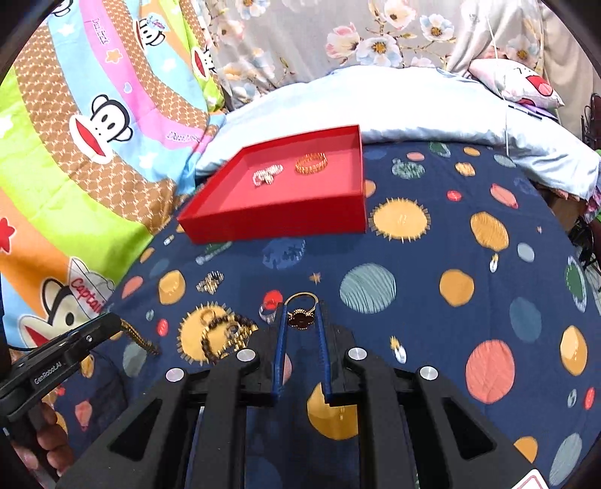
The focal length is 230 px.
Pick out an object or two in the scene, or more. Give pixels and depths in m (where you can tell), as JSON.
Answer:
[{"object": "gold ring", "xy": [300, 320]}, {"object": "bed", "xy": [431, 271], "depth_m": 0.185}, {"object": "red tray", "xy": [278, 222], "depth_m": 0.250}]

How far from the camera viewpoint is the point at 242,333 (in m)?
0.194

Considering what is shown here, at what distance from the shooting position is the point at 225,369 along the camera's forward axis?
0.212ft

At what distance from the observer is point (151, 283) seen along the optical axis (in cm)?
28.2

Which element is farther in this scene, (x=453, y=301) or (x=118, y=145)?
(x=118, y=145)

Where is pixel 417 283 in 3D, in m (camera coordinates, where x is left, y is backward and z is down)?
(-0.100, -0.182, 0.025)

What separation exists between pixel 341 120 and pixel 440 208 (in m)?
0.310

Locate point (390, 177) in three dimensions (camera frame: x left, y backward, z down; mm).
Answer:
(-126, -301, -108)

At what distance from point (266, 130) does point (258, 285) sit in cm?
43.3

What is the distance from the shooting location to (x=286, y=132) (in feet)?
1.525

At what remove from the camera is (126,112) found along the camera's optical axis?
0.414 metres

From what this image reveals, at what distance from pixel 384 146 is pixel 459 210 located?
0.214m

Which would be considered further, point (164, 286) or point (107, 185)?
point (107, 185)

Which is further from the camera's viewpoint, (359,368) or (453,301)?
(453,301)

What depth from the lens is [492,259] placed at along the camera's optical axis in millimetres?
169

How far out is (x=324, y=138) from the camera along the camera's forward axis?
39.0 cm

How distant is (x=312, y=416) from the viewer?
5.24 inches

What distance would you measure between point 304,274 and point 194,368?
0.463 ft
